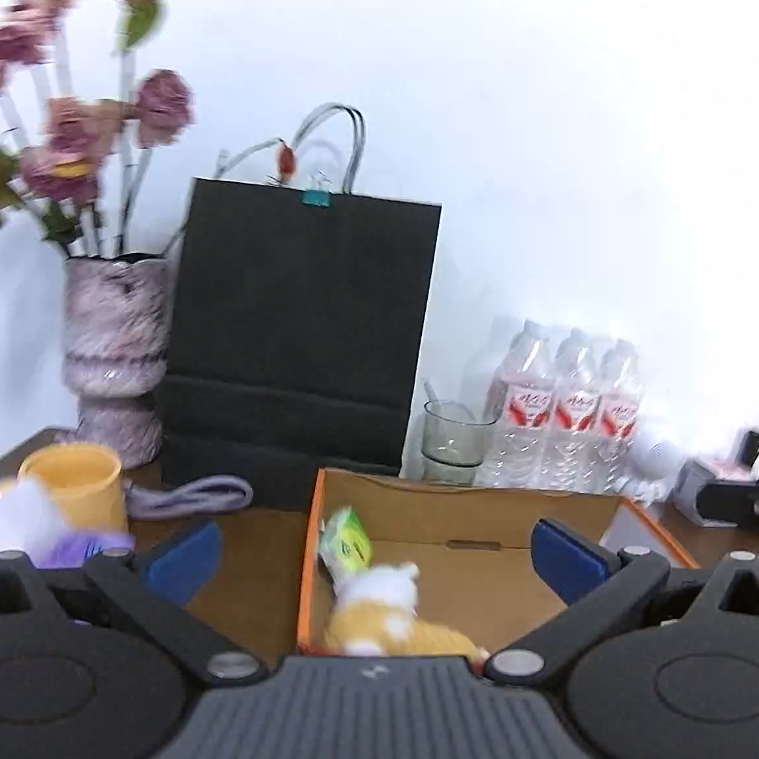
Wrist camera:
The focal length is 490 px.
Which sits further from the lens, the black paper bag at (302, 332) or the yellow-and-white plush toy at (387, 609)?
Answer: The black paper bag sits farther back.
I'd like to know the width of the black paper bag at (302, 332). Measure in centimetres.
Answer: 24.6 centimetres wide.
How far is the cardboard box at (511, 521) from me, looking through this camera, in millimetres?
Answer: 469 millimetres, roughly.
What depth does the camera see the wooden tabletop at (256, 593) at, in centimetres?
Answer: It's roughly 36.5 centimetres from the lens.
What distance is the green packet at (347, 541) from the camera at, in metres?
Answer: That's 0.386 metres.
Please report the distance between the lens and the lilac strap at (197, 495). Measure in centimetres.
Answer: Looks like 45.3 centimetres.
